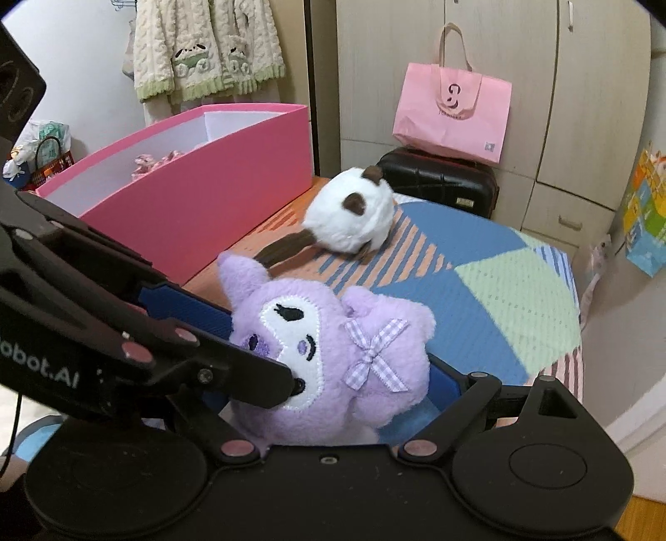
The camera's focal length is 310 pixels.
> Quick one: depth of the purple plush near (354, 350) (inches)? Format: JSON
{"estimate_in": 4.6}
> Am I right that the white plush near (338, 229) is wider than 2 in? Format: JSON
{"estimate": true}
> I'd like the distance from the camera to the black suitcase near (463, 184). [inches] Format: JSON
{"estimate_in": 29.3}
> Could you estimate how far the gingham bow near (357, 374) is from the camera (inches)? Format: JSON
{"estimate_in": 4.5}
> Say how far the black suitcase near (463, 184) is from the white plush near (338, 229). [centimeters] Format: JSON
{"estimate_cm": 65.0}
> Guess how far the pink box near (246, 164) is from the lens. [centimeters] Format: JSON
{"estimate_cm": 27.6}
